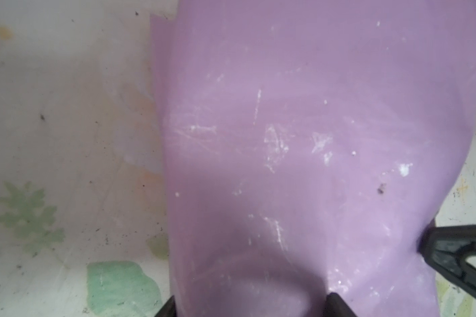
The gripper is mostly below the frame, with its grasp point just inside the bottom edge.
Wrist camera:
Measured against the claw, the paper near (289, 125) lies right.
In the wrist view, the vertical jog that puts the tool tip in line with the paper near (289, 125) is three inches up.
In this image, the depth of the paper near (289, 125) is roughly three inches.
